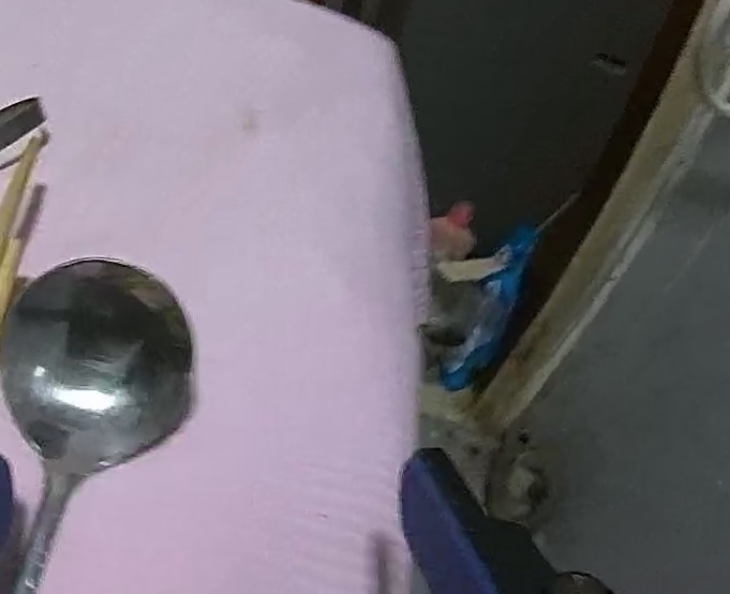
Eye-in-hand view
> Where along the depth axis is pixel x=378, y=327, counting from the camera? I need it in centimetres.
20.4cm
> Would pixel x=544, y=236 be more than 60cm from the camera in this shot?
Yes
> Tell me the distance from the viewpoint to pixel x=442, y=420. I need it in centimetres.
121.8cm
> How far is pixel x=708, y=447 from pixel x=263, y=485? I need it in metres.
0.769m
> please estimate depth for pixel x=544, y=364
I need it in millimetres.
1087mm
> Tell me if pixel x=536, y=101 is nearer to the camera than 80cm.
No
